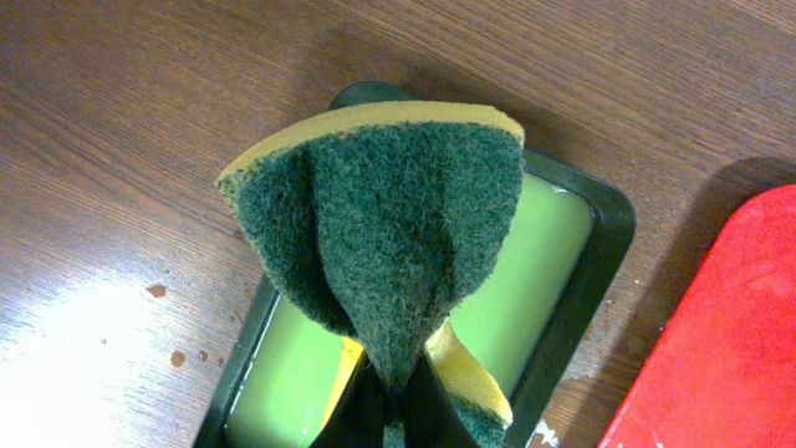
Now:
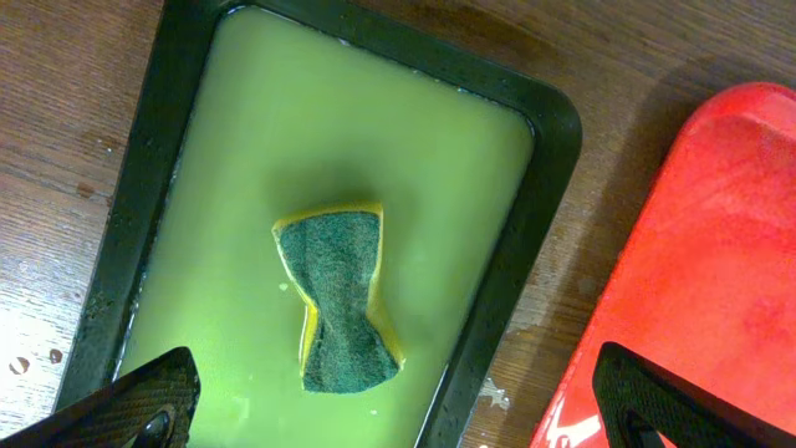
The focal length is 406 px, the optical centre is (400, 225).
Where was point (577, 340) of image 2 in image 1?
[624, 394]
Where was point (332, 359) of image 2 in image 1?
hidden
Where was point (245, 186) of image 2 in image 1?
hidden
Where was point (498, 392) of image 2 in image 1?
[549, 432]
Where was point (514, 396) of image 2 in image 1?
[563, 437]
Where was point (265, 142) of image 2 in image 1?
hidden
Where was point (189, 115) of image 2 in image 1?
hidden
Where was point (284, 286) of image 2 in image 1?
hidden
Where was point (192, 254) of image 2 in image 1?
hidden
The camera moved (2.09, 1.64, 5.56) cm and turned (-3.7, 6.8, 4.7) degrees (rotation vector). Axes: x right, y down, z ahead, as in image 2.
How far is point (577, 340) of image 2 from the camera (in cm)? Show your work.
Match in image 1: (624, 394)
Lens distortion: small
With the camera's turn undone = (624, 394) rotated by (3.7, -6.8, -4.7) degrees = (571, 340)
Parallax in x = 571 - 577 = -6 px, too small to triangulate
Depth by eye ~ 25.1 cm
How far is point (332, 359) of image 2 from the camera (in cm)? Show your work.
Match in image 1: hidden, so can't triangulate
Depth by eye ~ 20.1 cm
